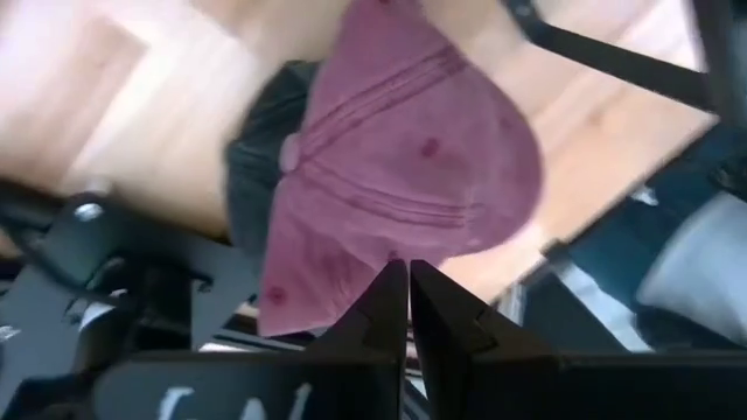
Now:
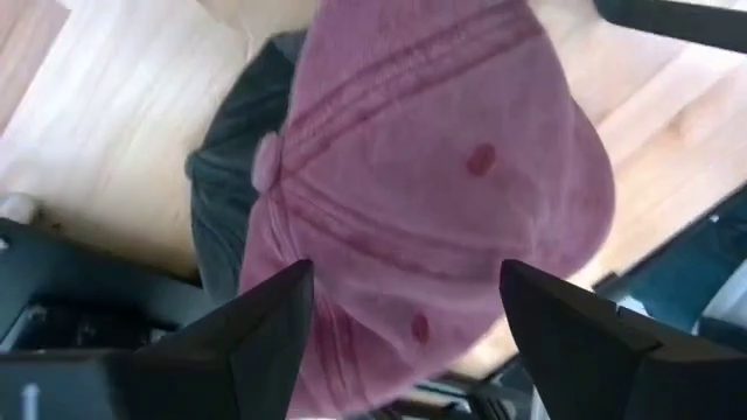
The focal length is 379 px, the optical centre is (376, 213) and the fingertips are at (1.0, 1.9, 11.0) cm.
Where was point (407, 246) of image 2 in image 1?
[385, 203]
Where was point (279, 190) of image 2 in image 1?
[301, 170]
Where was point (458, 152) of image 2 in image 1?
[416, 143]
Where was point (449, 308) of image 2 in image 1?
[414, 245]
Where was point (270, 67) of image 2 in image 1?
[284, 84]
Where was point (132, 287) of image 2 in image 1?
[179, 245]
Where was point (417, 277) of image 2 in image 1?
[392, 223]
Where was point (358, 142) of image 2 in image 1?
[353, 139]
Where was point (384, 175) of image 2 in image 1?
[370, 158]
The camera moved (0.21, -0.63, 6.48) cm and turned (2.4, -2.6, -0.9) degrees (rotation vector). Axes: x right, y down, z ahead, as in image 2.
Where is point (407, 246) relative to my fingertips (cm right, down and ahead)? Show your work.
Same point in image 1: (385, 203)
Lens distortion: small
Without the rotation = (385, 203) rotated by (-2.4, 2.6, 0.9) degrees = (402, 219)
Shift in y = 219 - 246 = -27 px
Pixels from centre = 219 - 213 = 6 px
Depth = (focal length * move down - pixels from centre * move ahead) / shift = (379 * (-0.63) - 6 * 6.48) / (-27) = (-238.77 - 38.88) / (-27) = -277.65 / (-27) = 10.3 cm
Right of the camera = (x - centre x) * depth / focal length = (407 - 376) * 10.3 / 379 = 0.8 cm
Down from the camera = (y - centre y) * depth / focal length = (246 - 213) * 10.3 / 379 = 0.9 cm
Offset = (right, down, depth) - fingertips = (0.8, 0.9, 10.3) - (1.0, 1.9, 11.0) = (-0.2, -1.0, -0.7) cm
If I closed now, would that point be between the fingertips? maybe
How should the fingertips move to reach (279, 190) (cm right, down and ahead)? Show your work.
Same point in image 1: (301, 170)
Lens distortion: small
Without the rotation = (301, 170) rotated by (-2.4, 2.6, 0.9) degrees = (320, 185)
Shift in x = 320 - 279 = 41 px
Pixels from centre = 320 - 376 = -56 px
Depth = (focal length * move right - pixels from centre * move ahead) / shift = (379 * 0.21 - (-56) * 6.48) / 41 = (79.59 - (-362.88)) / 41 = 442.47 / 41 = 10.8 cm
Right of the camera = (x - centre x) * depth / focal length = (279 - 376) * 10.8 / 379 = -2.8 cm
Down from the camera = (y - centre y) * depth / focal length = (190 - 213) * 10.8 / 379 = -0.7 cm
Offset = (right, down, depth) - fingertips = (-2.8, -0.7, 10.8) - (1.0, 1.9, 11.0) = (-3.8, -2.6, -0.2) cm
If I closed now, would that point be between the fingertips? no
